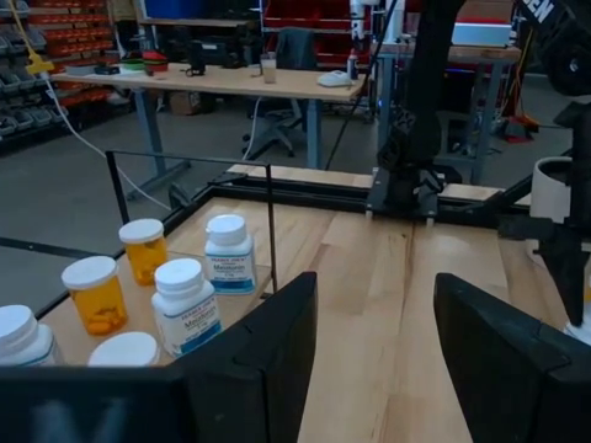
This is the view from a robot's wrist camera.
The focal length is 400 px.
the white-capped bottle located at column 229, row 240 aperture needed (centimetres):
5
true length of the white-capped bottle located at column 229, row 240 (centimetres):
9
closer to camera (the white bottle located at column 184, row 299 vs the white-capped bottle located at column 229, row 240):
white bottle
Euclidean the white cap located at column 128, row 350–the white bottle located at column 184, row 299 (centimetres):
6
